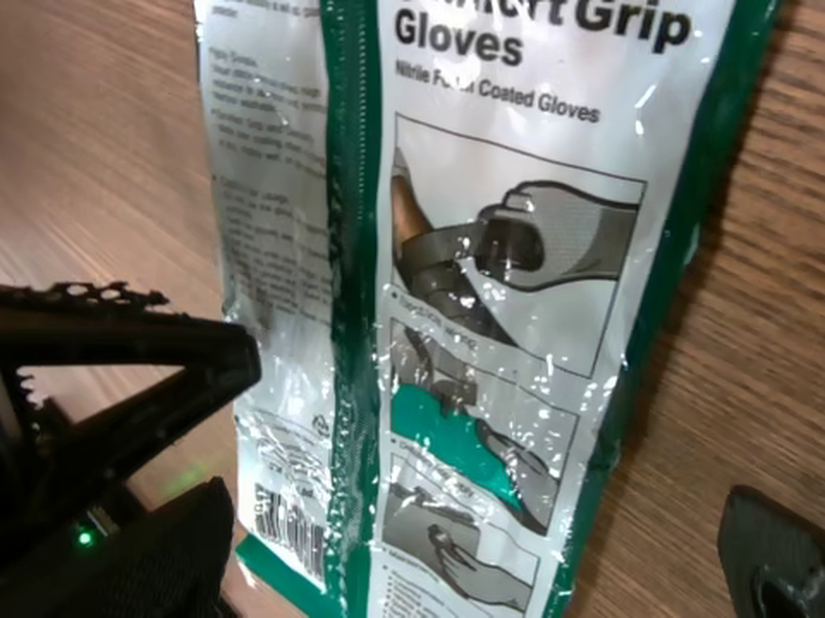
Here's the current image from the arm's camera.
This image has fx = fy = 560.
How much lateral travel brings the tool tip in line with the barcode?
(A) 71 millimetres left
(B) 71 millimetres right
A
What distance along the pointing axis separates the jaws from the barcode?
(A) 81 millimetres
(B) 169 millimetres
A
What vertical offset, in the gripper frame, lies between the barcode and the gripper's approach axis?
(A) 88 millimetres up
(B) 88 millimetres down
B
